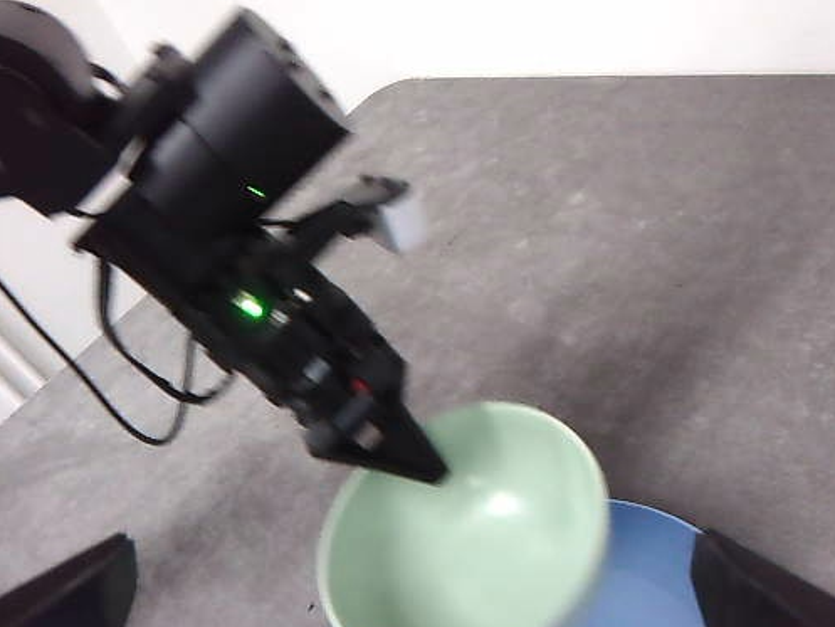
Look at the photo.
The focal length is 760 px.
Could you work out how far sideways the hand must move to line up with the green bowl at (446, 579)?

0.016 m right

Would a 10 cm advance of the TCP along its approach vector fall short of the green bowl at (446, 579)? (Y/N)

Y

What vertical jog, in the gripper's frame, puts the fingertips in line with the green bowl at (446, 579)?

0.165 m down

